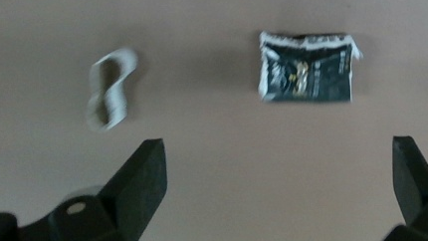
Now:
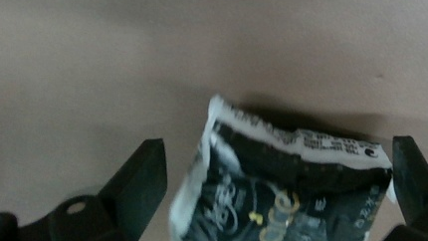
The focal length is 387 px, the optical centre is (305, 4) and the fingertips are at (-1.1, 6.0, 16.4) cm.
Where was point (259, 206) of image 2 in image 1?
[292, 71]
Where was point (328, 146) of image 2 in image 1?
[320, 41]
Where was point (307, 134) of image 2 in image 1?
[310, 38]
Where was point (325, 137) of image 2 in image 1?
[319, 37]
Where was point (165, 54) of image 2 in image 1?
[239, 7]
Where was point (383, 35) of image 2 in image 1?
out of view
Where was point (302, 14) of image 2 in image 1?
out of view
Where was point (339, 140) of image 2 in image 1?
[326, 37]
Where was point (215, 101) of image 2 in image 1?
[262, 33]
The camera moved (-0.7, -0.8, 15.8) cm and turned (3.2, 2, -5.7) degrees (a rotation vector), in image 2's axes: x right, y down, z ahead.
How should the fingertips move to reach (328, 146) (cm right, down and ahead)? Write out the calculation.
Match in image 1: (320, 41)
Lens distortion: small
Corrected for the turn = (320, 41) rotated by (-3.2, -2, 5.7) degrees = (302, 64)
Parallax in y = 64 - 146 = -82 px
Pixels from centre = 64 - 4 = 60 px
Depth = (focal length * move down - pixels from centre * move ahead) / parallax = (387 * (-0.8) - 60 * 15.8) / (-82) = (-309.6 - 948) / (-82) = -1257.6 / (-82) = 15.3 cm
Right of the camera = (x - centre x) * depth / focal length = (328 - 305) * 15.3 / 387 = 0.9 cm
Down from the camera = (y - centre y) * depth / focal length = (146 - 4) * 15.3 / 387 = 5.6 cm
From the fingertips = (right, down, depth) - fingertips = (0.9, 5.6, 15.3) - (-1.1, 6.0, 16.4) = (2.0, -0.4, -1.1) cm
Is that point where the fingertips would close? maybe
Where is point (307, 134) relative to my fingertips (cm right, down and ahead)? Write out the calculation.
Match in image 1: (310, 38)
Lens distortion: small
Corrected for the turn = (310, 38) rotated by (-3.2, -2, 5.7) degrees = (292, 60)
Parallax in y = 60 - 134 = -74 px
Pixels from centre = 60 - 4 = 56 px
Depth = (focal length * move down - pixels from centre * move ahead) / parallax = (387 * (-0.8) - 56 * 15.8) / (-74) = (-309.6 - 884.8) / (-74) = -1194.4 / (-74) = 16.1 cm
Right of the camera = (x - centre x) * depth / focal length = (307 - 305) * 16.1 / 387 = 0.1 cm
Down from the camera = (y - centre y) * depth / focal length = (134 - 4) * 16.1 / 387 = 5.4 cm
From the fingertips = (right, down, depth) - fingertips = (0.1, 5.4, 16.1) - (-1.1, 6.0, 16.4) = (1.2, -0.6, -0.3) cm
Is that point where the fingertips would close? yes
